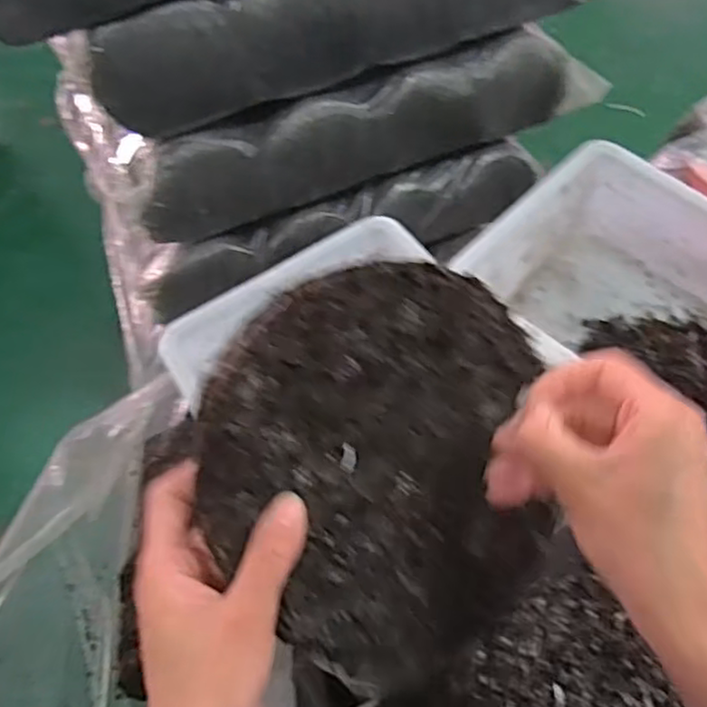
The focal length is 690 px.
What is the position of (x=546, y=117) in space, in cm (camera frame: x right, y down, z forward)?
(38.0, -46.3, 133.2)

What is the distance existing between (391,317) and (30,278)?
234.4 cm

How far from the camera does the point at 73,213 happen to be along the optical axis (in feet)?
7.84

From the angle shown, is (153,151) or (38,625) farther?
(153,151)

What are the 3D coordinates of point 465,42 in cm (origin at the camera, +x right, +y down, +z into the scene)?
(19.4, -53.0, 118.0)

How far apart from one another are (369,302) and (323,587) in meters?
0.14

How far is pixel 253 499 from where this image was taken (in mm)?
335

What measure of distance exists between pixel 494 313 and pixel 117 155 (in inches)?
38.96

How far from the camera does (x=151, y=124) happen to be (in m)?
1.06

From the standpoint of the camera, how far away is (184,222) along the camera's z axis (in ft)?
3.88

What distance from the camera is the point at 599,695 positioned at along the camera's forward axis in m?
0.40

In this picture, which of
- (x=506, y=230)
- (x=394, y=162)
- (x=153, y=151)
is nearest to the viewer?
(x=506, y=230)

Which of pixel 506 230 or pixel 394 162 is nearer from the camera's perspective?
pixel 506 230

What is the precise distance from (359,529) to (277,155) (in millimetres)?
939

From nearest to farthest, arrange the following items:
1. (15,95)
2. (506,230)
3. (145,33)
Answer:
1. (506,230)
2. (145,33)
3. (15,95)

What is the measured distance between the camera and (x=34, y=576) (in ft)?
3.24

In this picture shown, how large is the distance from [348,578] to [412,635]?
4.2 cm

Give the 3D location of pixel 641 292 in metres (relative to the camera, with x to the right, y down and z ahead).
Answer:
(0.337, -0.071, 0.779)

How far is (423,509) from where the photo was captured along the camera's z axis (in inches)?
14.22

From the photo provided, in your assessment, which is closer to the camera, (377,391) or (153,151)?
(377,391)

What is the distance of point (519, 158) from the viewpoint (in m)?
1.43

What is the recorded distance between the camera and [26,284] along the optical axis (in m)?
2.45

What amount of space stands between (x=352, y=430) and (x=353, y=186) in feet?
3.42
